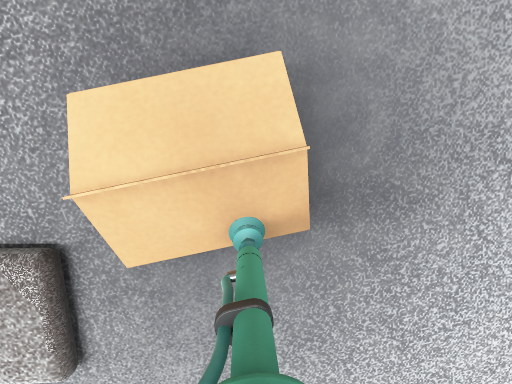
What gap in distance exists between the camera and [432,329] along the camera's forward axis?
325 millimetres

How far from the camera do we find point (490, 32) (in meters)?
0.252

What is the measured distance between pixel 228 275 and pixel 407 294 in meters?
0.283

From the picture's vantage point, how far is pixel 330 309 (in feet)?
1.016

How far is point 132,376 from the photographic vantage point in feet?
1.032

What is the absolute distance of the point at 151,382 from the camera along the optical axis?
0.318 metres

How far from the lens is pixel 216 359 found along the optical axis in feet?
0.304

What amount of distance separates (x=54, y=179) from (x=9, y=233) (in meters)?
0.085

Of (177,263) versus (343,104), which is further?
(177,263)

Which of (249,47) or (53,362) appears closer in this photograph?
(249,47)

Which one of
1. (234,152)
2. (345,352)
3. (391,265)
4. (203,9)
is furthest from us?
(345,352)

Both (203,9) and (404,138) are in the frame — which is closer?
(203,9)

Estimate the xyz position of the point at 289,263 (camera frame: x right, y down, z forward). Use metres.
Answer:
(0.042, 0.089, 0.293)

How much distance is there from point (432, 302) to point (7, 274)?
50.5cm

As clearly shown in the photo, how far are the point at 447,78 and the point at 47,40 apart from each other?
0.417 m

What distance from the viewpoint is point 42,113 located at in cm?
24.4

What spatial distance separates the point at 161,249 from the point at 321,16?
27.8cm

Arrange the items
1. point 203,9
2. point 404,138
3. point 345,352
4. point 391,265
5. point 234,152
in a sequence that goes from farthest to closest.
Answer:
1. point 345,352
2. point 391,265
3. point 404,138
4. point 203,9
5. point 234,152

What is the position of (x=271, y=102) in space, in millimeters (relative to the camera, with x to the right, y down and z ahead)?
(12, -70, 183)

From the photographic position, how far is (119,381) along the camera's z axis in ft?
1.033

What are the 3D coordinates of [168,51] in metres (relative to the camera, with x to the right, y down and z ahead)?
(-0.089, -0.142, 0.239)

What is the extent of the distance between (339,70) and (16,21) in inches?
12.69

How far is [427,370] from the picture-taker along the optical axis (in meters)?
0.339
